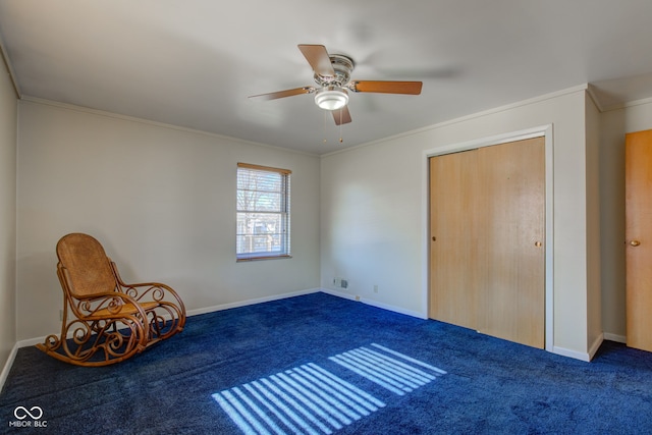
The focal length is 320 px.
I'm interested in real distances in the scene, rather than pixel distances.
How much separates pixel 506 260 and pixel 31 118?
518cm

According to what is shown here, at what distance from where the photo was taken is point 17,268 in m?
3.16

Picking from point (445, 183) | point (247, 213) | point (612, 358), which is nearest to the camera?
point (612, 358)

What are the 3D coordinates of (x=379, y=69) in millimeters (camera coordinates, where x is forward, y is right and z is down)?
(2625, 444, -1225)

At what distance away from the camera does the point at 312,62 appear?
2057 millimetres

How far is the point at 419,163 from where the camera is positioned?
4230 mm

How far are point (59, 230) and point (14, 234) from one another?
360mm

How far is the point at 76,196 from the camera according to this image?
137 inches

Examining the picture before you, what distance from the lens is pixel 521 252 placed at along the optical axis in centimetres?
329

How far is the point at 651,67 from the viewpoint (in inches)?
99.7

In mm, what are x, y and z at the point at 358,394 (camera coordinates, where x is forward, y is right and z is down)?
(2309, 234, 1293)

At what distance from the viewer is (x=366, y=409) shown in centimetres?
213

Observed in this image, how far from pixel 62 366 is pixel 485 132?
472 cm

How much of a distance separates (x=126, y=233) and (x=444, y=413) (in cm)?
375

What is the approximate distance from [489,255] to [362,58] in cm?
251

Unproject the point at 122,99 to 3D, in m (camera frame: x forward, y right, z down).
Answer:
(3.26, -2.10, -1.22)

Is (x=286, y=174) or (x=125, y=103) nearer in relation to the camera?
(x=125, y=103)

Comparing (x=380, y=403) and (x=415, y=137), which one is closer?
(x=380, y=403)

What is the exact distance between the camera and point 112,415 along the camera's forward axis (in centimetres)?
205

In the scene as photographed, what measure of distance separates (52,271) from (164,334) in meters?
1.35

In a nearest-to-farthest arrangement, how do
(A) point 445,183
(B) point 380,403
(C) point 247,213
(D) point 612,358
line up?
(B) point 380,403, (D) point 612,358, (A) point 445,183, (C) point 247,213

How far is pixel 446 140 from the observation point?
12.9 feet
